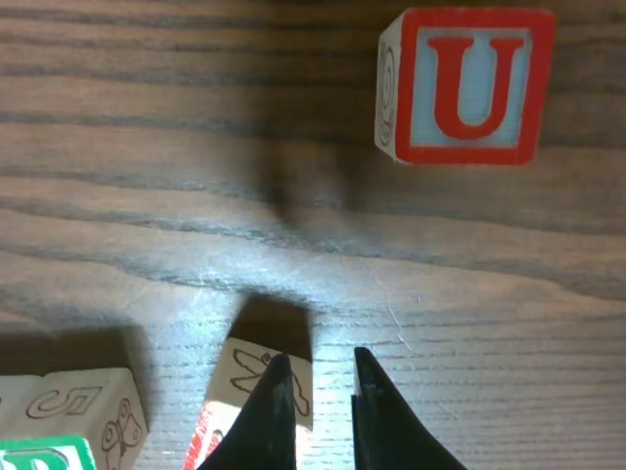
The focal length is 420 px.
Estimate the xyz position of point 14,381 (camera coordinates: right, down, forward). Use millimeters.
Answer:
(-97, 48, 136)

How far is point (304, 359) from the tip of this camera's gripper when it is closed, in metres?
0.044

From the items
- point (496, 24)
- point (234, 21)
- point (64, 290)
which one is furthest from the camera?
point (64, 290)

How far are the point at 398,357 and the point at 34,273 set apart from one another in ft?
0.386

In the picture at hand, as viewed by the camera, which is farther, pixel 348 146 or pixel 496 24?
pixel 348 146

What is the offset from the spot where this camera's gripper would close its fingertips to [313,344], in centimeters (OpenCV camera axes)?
(0.1, 0.1, 4.2)

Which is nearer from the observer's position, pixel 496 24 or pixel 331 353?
pixel 496 24

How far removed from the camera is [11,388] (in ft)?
0.435

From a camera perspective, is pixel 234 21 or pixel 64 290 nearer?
pixel 234 21

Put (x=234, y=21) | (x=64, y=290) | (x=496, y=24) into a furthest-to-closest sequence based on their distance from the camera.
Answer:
(x=64, y=290) → (x=234, y=21) → (x=496, y=24)

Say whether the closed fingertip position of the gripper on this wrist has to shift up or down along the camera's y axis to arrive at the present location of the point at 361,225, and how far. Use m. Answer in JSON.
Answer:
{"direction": "up", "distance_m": 0.037}

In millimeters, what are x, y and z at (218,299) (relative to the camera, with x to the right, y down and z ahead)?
(-29, 20, 132)

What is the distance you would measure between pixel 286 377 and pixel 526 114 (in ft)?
0.234

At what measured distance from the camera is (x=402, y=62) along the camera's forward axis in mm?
83

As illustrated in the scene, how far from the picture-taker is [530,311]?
0.133 metres

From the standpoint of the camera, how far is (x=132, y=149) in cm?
11.8

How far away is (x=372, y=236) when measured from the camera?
12.6cm

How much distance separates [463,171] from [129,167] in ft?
0.312

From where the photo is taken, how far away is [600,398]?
14.2 centimetres

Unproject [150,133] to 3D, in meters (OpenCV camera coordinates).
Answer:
(-0.045, -0.028, 0.117)

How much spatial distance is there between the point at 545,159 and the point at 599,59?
0.093 feet

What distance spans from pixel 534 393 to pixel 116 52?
0.541ft

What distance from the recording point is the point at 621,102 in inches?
4.51

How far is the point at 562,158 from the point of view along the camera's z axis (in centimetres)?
11.9

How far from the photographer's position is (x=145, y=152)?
0.390 ft

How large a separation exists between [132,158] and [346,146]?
6.1 centimetres

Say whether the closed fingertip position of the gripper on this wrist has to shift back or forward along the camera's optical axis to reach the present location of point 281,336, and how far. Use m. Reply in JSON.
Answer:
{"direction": "forward", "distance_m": 0.041}
